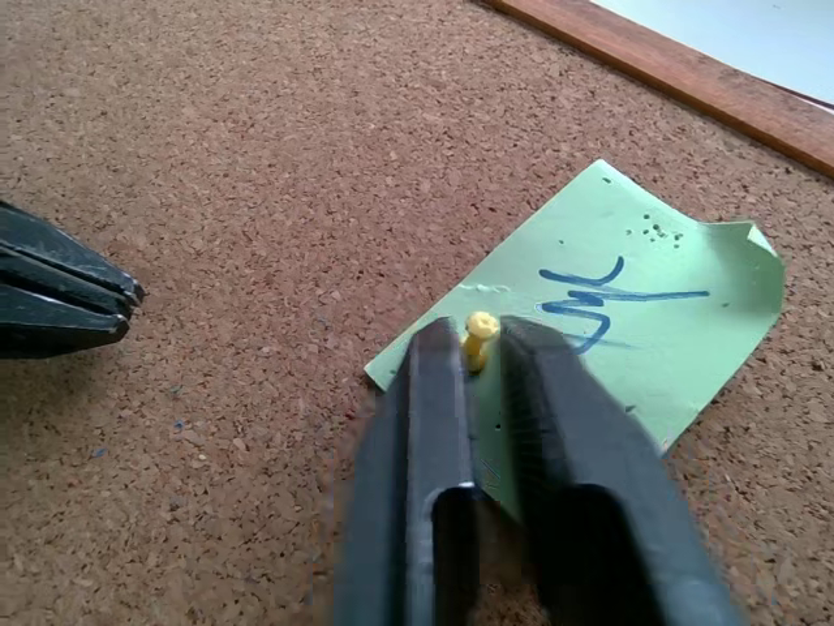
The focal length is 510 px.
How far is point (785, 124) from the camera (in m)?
0.129
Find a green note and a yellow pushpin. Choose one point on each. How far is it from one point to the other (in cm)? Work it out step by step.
Green note: pixel (665, 299), depth ≈ 10.7 cm
Yellow pushpin: pixel (482, 326), depth ≈ 9.4 cm
Offset across the image ≈ 4.1 cm
Depth offset = 10.7 − 9.4 = 1.3 cm
Distance = √(offset across the image² + depth offset²) = √(4.1² + 1.3²) = 4.3 cm
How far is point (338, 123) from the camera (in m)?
0.139
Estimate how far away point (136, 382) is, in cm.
10.6
